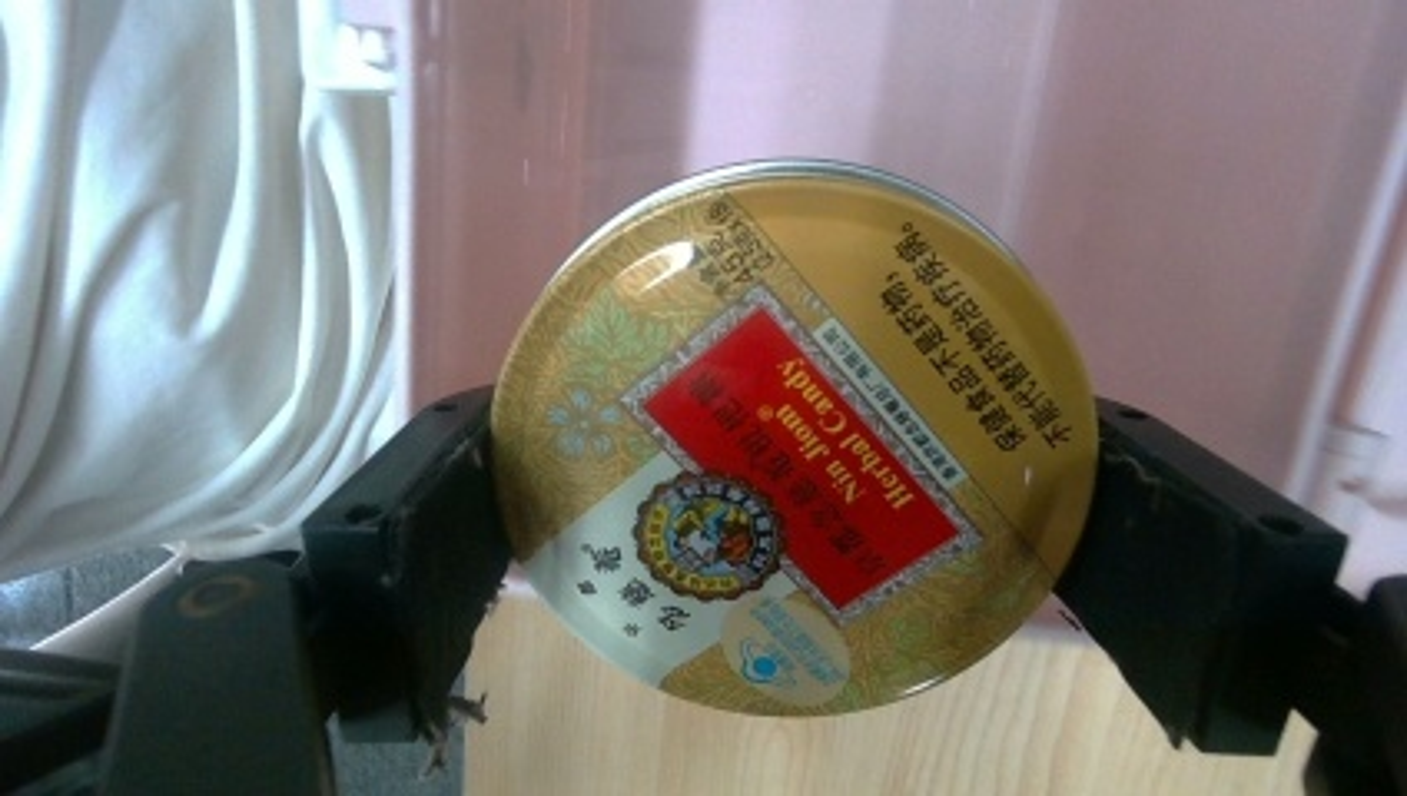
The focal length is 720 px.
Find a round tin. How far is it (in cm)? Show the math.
Position in the image: (794, 402)
Opposite edges: (496, 437), (1096, 437)
Size in pixels = 1096 - 496 = 600 px
Real size ≈ 6.8 cm
Distance = focal length · real size / size in pixels = 720 · 6.8 / 600 = 8.2 cm
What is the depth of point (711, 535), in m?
0.085
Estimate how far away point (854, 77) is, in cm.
23.0
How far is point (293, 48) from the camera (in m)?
0.232
